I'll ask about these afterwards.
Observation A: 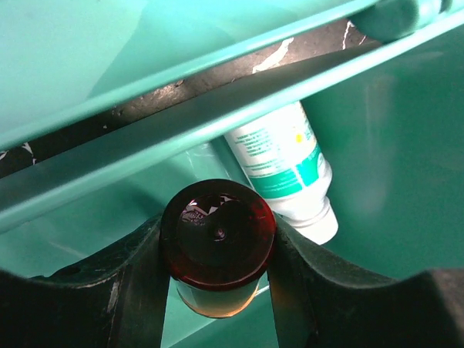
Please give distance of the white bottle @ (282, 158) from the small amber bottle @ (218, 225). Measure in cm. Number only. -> 5.2
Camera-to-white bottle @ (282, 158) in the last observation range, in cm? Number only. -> 15.0
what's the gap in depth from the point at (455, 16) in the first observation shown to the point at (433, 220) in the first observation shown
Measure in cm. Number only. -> 7.0
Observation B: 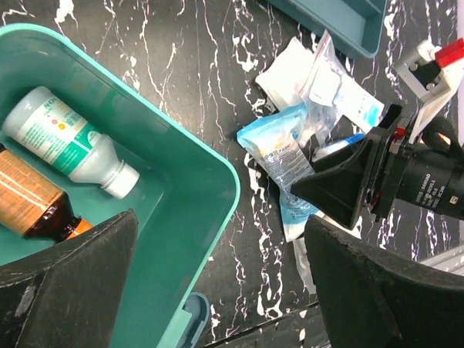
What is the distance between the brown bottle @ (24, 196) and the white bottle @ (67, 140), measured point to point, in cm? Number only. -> 4.8
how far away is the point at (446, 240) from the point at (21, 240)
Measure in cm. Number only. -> 71.8
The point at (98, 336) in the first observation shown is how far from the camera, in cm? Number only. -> 6.0
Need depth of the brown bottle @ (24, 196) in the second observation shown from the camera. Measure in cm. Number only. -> 20.1
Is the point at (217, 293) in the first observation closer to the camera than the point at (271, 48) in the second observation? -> Yes
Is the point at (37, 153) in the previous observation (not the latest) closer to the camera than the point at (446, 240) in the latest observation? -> Yes
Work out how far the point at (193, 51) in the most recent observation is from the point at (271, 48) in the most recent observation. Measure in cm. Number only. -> 10.7
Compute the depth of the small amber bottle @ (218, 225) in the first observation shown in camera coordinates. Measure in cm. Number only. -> 11.8
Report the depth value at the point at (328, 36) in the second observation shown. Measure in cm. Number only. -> 33.9
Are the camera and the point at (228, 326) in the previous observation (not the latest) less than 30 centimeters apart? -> Yes
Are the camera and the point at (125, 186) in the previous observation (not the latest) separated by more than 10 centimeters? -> Yes
